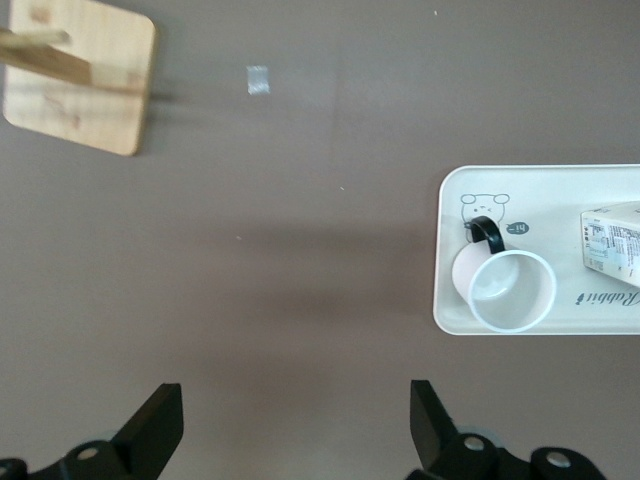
Operator: Measuring each object's horizontal distance from the right edge of the image, which is farther, the cup or the milk?
Robot: The cup
Operator: The tray near x=451, y=251 never gets reached by a sideways scan starting at the image centre if the scan goes which way, right or left?
Robot: Left
Operator: A vertical partition drawn in the image halfway between the cup and the milk splits the picture in two. Which part holds the cup: right or left?
Robot: Left
